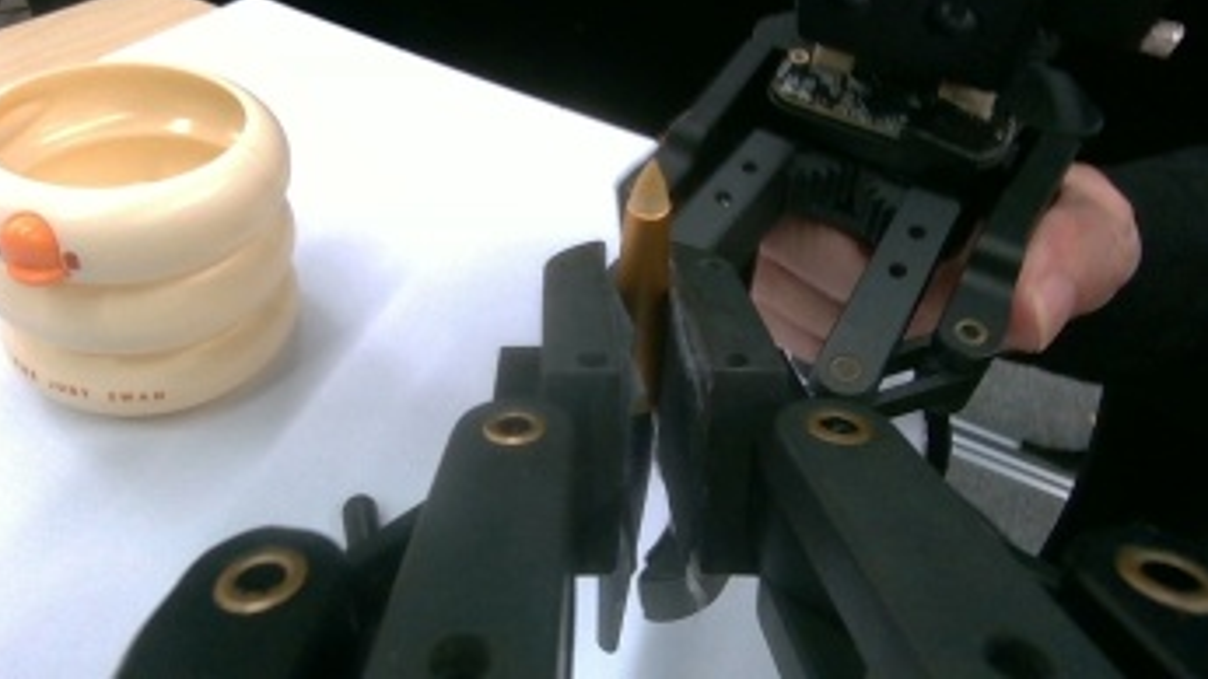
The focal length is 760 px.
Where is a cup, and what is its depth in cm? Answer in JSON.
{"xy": [78, 243], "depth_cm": 21.6}
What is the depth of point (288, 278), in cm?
30.4
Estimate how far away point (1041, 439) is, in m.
1.245
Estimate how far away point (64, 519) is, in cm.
24.3
